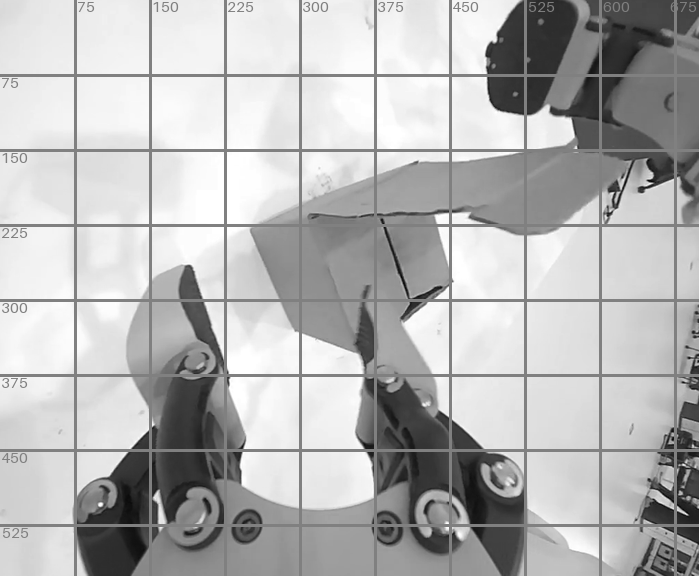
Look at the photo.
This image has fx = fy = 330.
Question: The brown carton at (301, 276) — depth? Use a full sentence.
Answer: The brown carton at (301, 276) lies at roughly 193 millimeters from the camera.

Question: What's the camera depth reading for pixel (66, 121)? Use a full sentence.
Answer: The range from the camera to pixel (66, 121) is 150 millimeters.

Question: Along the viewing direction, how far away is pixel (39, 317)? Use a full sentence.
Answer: As far as I can tell, pixel (39, 317) is 150 millimeters from the camera.

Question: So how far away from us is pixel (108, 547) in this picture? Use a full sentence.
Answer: Pixel (108, 547) sits 55 millimeters from the camera.

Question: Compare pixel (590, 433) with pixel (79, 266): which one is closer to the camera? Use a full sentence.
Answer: Of pixel (590, 433) and pixel (79, 266), the camera is closer to pixel (79, 266).

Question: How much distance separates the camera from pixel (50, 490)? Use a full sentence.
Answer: The camera sees pixel (50, 490) at a depth of 157 millimeters.

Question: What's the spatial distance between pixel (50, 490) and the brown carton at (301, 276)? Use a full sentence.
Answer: The straight-line distance between pixel (50, 490) and the brown carton at (301, 276) is 187 millimeters.

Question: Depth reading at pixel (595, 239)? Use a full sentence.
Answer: Pixel (595, 239) lies at roughly 2411 millimeters from the camera.

